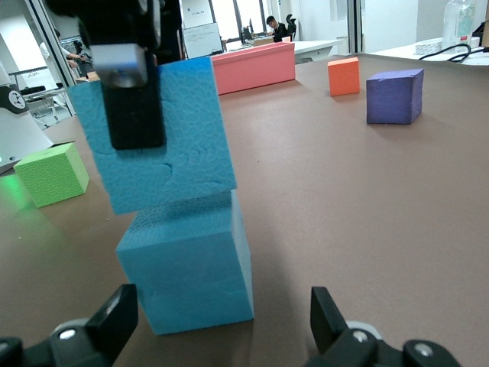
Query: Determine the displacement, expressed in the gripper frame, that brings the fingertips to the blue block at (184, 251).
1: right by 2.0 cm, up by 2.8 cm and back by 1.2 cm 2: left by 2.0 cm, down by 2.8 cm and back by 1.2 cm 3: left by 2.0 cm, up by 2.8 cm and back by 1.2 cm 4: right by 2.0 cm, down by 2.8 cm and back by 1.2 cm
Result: 3
